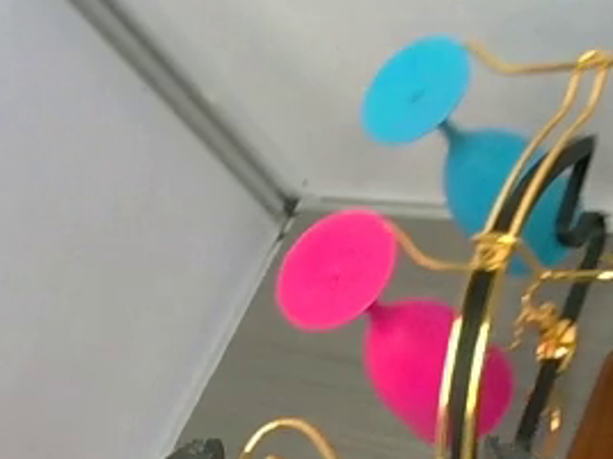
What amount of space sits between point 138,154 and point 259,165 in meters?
0.144

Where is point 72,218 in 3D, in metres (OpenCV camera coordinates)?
(-0.216, -0.009, 0.855)

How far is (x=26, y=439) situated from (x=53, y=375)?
64 mm

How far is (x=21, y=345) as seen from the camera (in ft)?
2.705

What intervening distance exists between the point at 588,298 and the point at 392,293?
0.639ft

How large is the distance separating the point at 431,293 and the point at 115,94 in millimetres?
351

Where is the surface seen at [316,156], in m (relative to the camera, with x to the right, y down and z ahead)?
(0.012, -0.072, 0.937)

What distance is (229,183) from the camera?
990mm

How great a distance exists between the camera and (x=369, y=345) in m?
0.545

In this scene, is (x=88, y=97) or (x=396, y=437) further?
(x=88, y=97)

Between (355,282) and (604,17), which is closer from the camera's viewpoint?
(355,282)

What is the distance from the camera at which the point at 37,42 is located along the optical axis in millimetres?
822

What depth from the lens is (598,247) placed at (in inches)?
19.73

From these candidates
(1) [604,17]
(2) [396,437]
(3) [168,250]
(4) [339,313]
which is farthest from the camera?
(3) [168,250]

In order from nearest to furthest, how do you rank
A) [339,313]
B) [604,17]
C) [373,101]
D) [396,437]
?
1. [339,313]
2. [373,101]
3. [604,17]
4. [396,437]

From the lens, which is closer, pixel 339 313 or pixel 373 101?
pixel 339 313

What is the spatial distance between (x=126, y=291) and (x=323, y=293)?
45.7 centimetres

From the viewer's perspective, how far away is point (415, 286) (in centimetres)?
83.2

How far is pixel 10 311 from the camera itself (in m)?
0.816

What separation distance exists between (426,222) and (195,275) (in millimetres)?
255

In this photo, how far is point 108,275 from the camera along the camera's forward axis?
2.911ft

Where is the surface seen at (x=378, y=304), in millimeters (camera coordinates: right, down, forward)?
(43, 45, 535)

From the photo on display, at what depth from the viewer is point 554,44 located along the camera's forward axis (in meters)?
0.645
